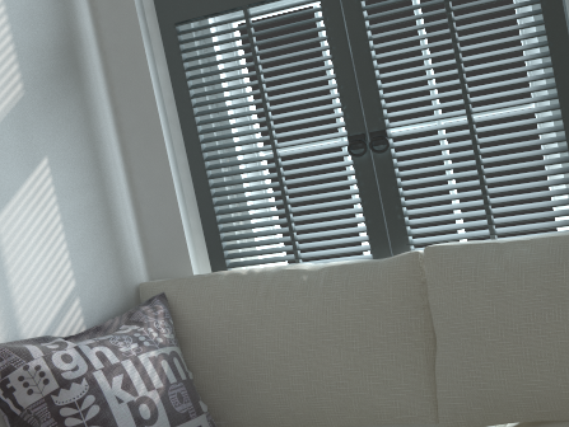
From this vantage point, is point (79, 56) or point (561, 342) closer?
point (561, 342)

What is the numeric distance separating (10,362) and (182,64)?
0.75 m

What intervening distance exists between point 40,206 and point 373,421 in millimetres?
795

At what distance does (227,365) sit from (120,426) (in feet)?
1.10

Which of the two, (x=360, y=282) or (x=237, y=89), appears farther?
(x=237, y=89)

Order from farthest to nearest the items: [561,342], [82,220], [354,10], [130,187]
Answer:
[130,187] > [82,220] > [354,10] > [561,342]

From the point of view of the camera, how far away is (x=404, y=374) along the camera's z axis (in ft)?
7.24

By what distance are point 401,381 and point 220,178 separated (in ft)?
2.07

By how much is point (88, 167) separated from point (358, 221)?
601 millimetres

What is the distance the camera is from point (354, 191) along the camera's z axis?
2325mm

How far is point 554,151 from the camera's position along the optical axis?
2.12m

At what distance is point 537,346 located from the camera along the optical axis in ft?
6.73

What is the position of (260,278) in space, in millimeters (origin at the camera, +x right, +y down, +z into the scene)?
(-51, 138, 2390)

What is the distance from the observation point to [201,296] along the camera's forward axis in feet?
8.00

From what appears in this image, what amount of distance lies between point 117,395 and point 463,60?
3.01ft

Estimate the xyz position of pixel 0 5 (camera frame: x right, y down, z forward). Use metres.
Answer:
(-0.57, -0.42, 2.26)

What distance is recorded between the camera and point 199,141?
246 centimetres

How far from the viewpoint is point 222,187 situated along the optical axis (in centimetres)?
252

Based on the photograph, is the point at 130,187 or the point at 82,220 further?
the point at 130,187

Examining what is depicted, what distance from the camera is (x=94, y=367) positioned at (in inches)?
84.3

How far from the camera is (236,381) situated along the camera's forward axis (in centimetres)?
236

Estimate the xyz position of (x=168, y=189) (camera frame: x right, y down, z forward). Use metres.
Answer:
(-0.26, -0.05, 2.55)

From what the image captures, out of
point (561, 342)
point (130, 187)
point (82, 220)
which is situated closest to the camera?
point (561, 342)
